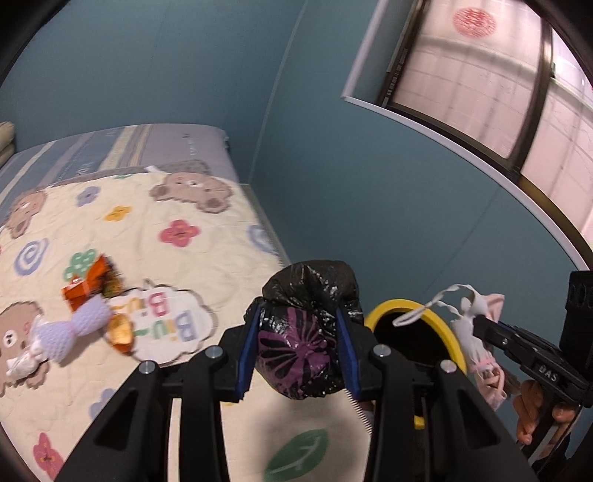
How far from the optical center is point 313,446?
0.705ft

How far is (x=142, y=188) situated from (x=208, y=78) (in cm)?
111.6

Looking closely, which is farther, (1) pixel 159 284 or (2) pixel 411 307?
(2) pixel 411 307

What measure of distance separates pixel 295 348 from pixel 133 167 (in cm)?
79.1

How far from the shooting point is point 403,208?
0.599 meters

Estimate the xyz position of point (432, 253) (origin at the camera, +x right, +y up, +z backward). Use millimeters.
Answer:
(360, -3, -525)

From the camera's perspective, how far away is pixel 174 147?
844 mm

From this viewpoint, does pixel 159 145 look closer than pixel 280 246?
Yes

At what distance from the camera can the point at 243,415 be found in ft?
0.761

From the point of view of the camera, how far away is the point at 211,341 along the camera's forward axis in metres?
0.300

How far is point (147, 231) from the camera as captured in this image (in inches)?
15.90

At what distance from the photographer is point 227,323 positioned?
32.8 centimetres

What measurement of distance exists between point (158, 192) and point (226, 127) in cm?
114.4

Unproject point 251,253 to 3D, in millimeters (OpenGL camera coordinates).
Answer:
(-91, -2, -453)

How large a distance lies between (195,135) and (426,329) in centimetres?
131.3

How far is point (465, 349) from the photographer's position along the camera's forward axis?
0.489 feet

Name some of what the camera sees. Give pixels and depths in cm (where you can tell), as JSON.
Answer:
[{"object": "cream bear-print quilt", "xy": [178, 208], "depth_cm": 47.5}, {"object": "crumpled black plastic bag", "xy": [306, 334], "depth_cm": 10.5}, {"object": "window", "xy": [500, 74]}, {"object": "orange wrapper", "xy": [87, 286]}, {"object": "mask", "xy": [470, 326], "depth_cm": 14.9}, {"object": "bin", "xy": [441, 326], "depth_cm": 41.8}]

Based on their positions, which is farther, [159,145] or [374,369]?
[159,145]
